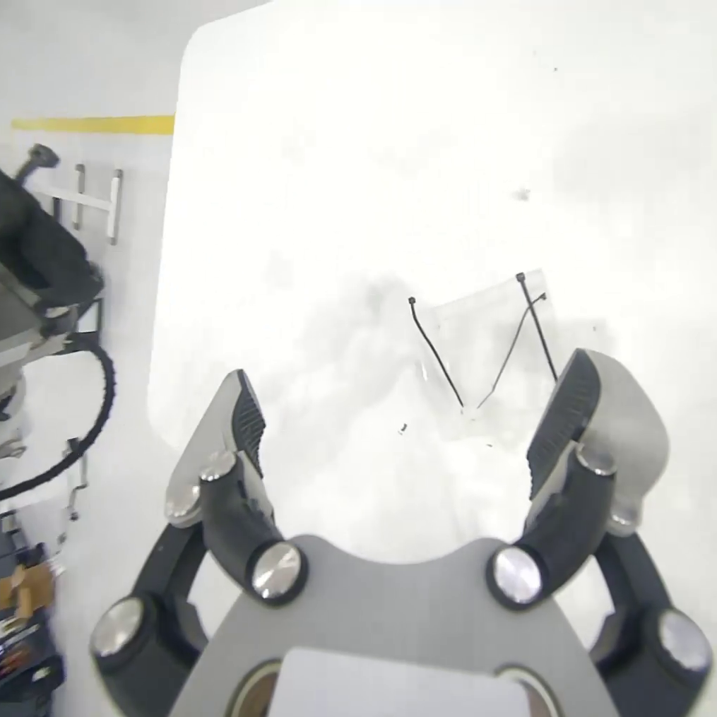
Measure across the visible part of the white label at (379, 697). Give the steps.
Actual size ≈ 3.5 cm
Opposite edges: (273, 697), (526, 697)
Size in pixels = 526 − 273 = 253 px
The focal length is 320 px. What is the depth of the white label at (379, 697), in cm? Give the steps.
Distance = focal length × actual size / size in pixels = 320 × 3.5 / 253 = 4.4 cm
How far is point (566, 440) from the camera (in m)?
0.079
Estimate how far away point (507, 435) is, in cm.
23.3
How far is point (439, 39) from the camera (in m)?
0.253
